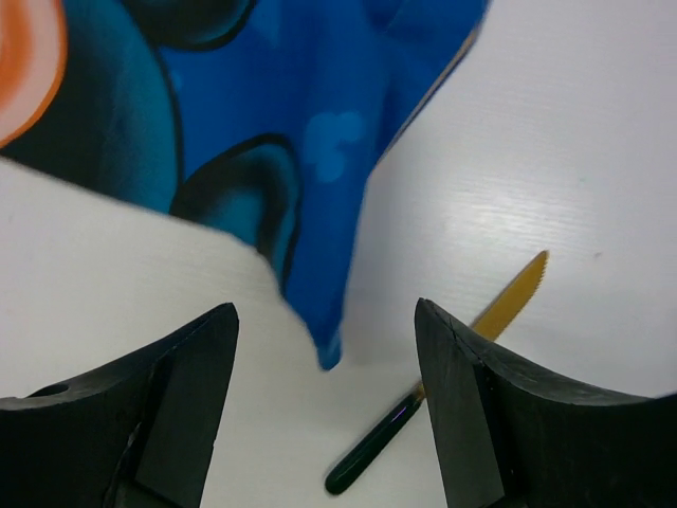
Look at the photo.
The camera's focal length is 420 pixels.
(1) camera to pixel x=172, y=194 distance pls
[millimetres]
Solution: 270
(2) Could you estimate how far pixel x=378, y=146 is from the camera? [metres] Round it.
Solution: 0.25
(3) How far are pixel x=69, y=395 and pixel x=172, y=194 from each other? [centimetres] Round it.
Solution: 22
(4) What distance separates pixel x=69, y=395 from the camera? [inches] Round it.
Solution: 3
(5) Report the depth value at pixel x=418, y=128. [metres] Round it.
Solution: 0.25
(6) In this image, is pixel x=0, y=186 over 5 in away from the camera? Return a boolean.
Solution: true
